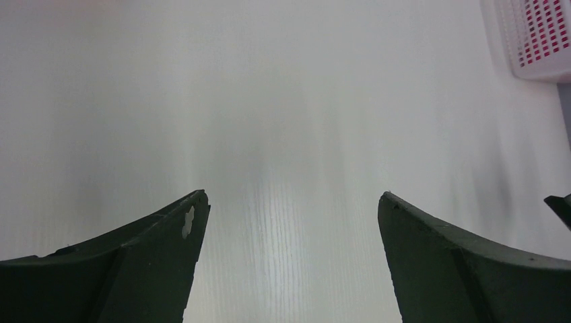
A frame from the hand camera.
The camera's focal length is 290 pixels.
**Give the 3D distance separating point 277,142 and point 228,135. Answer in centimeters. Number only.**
5.2

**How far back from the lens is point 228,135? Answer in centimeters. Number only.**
28.3

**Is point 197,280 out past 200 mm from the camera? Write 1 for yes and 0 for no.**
1

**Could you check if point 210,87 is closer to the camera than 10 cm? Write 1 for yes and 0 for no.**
0

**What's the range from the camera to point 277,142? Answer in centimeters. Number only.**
30.5

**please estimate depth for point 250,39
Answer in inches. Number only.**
12.2

